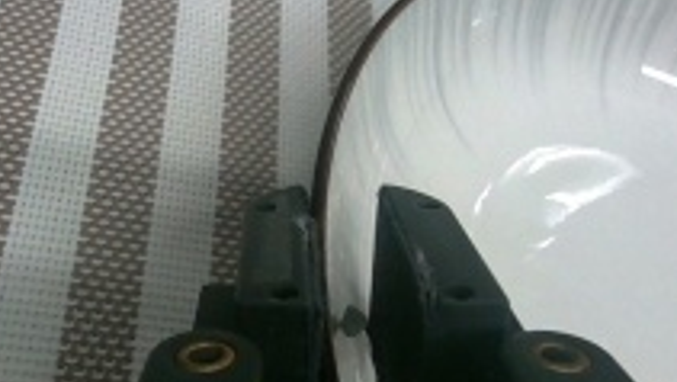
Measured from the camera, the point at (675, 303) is 146 millimetres away.
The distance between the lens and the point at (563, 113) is 161 millimetres.
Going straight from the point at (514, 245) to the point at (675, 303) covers 39 millimetres.
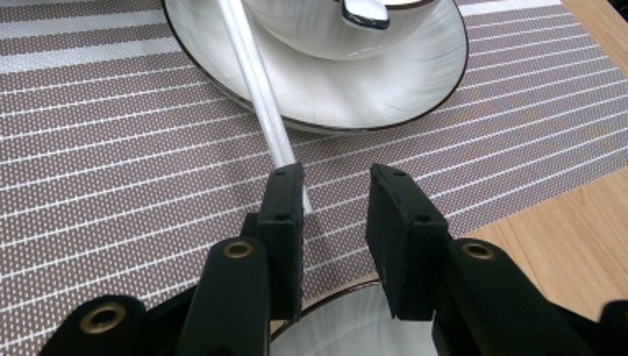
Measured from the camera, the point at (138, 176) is 164 millimetres away.
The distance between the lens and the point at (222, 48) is 197 millimetres.
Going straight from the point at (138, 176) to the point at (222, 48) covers 85 millimetres.
